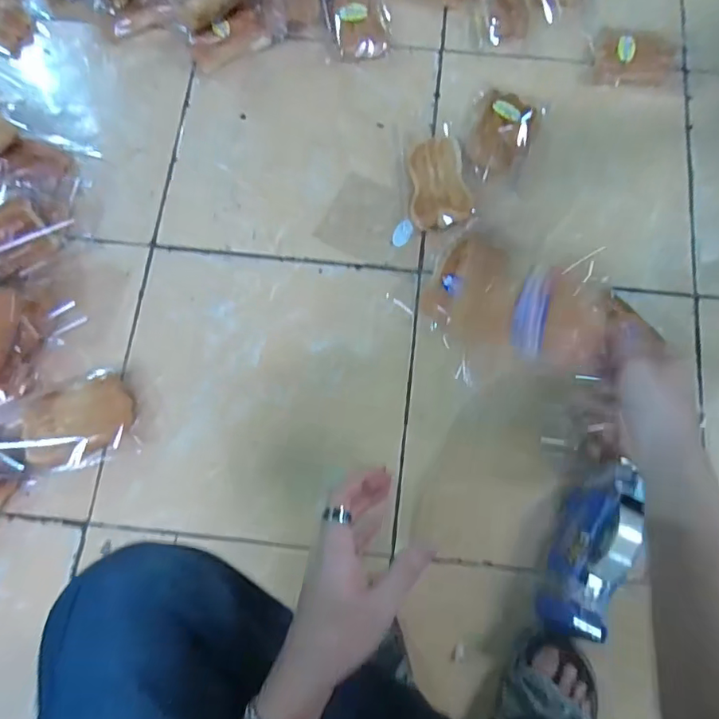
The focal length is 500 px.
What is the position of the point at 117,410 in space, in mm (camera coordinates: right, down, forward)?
(-326, 71, 701)

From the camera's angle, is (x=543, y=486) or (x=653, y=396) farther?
(x=543, y=486)

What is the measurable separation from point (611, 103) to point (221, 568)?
901 millimetres

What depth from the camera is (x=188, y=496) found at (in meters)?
0.692

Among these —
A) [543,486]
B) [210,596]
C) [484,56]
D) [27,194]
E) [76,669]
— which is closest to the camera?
[76,669]

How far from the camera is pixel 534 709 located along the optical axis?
0.522m

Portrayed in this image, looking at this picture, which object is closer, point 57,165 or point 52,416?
point 52,416

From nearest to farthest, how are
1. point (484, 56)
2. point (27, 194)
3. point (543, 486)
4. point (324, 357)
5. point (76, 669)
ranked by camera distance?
point (76, 669), point (543, 486), point (324, 357), point (27, 194), point (484, 56)

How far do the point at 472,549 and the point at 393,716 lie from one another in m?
0.213

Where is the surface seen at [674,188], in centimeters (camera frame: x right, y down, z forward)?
(50.3, -27.0, 78.6)

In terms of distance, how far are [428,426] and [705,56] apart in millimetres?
797

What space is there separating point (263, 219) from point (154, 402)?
319 millimetres

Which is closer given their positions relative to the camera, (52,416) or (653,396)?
(653,396)

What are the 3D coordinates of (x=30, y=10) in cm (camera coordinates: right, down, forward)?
(-58.0, -61.6, 96.3)

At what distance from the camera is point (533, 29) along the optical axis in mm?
877

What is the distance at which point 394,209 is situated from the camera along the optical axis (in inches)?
30.71

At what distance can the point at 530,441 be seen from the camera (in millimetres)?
661

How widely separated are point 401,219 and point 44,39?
2.397ft

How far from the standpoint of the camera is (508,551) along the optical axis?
2.075 ft

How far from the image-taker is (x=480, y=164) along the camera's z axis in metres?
0.777

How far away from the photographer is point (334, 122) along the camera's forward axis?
853 mm

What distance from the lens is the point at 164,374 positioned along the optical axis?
2.391 ft

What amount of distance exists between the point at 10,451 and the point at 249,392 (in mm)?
311
